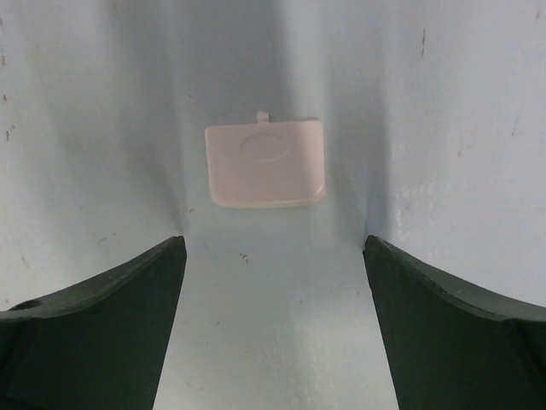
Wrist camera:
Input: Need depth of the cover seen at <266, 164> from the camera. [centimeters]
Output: It's 14.4 cm away.
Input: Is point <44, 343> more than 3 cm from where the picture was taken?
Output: Yes
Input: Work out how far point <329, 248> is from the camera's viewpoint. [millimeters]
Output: The depth is 155 mm.
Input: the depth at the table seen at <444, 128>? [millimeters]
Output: Roughly 135 mm.
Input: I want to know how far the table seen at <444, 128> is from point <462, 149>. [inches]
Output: They're about 0.5 in apart.
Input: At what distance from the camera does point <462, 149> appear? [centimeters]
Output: Approximately 13.6 cm.
